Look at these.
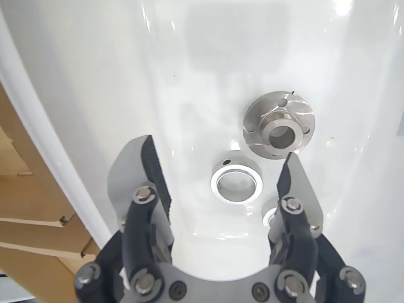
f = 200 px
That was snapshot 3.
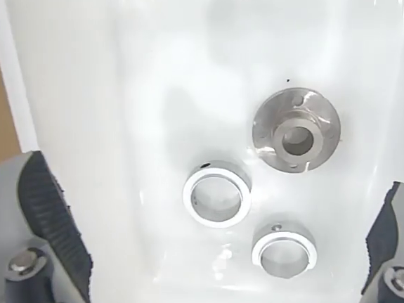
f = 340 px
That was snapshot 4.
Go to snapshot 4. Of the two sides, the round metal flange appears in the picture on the right.
